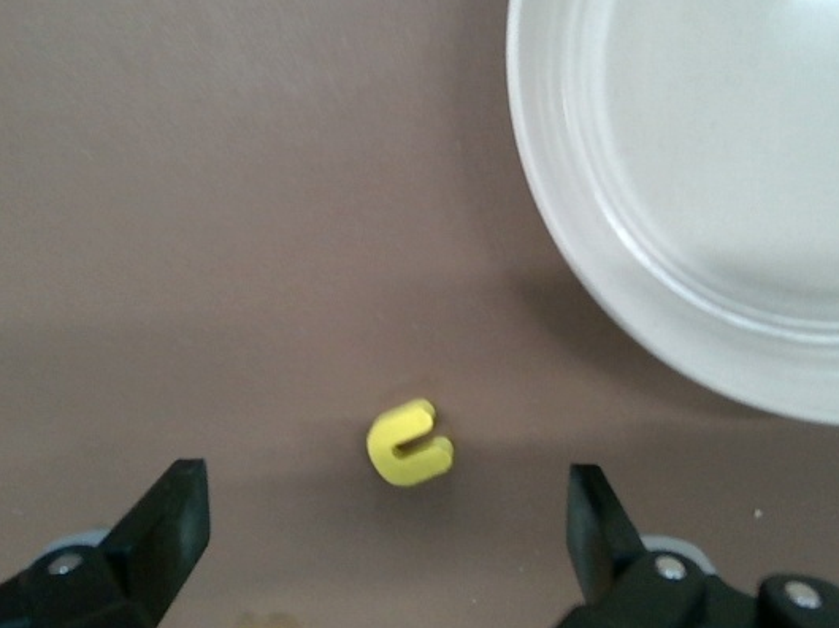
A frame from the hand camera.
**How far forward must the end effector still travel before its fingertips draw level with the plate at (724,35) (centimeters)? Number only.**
2.3

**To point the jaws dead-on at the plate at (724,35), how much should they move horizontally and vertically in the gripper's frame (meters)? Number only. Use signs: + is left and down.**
-0.094, -0.121

